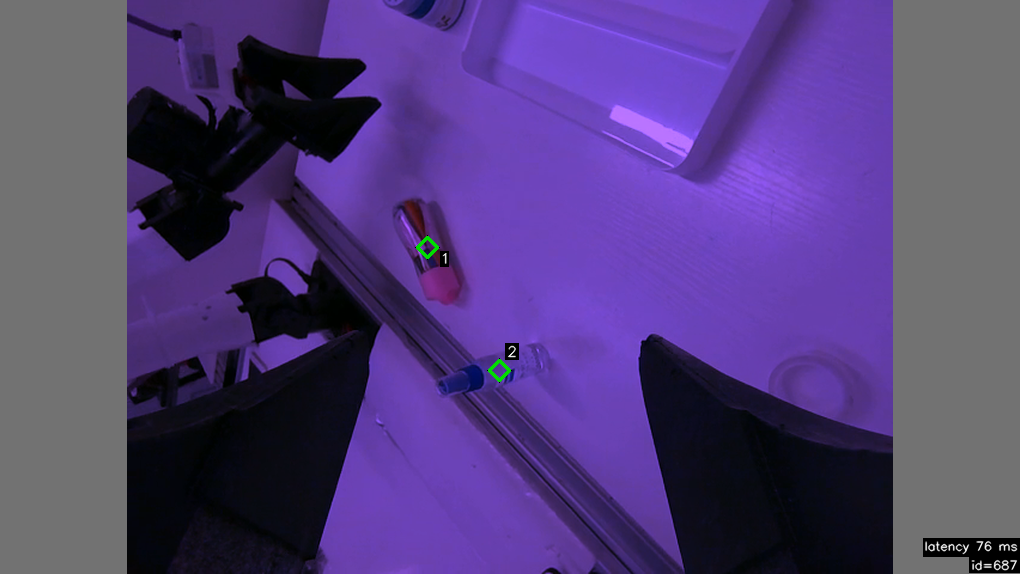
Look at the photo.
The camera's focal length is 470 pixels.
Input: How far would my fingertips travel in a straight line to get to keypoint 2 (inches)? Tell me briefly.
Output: Distance from the fingertips to keypoint 2: 11.4 in.
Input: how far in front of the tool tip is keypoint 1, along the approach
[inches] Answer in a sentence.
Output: The fingertips would come level with keypoint 1 after a forward move of 11.9 in.
